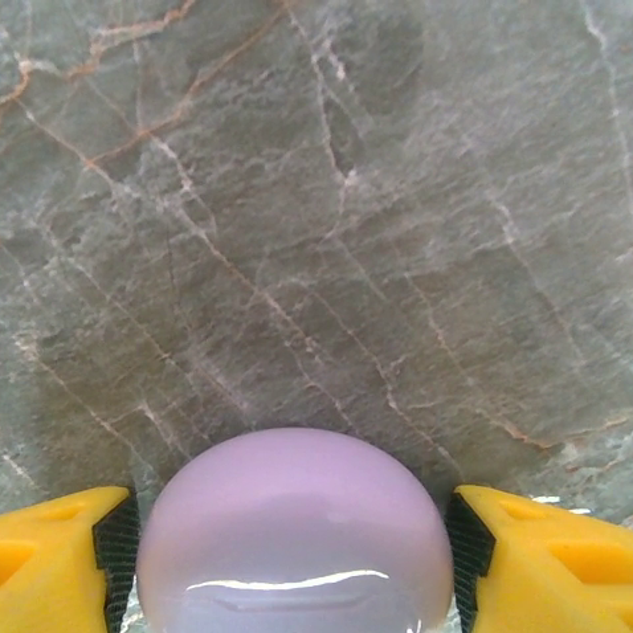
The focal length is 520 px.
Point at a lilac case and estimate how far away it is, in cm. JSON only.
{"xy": [294, 531], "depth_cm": 7.0}
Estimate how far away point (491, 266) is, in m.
0.07
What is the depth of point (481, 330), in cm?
7.8
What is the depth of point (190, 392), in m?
0.08
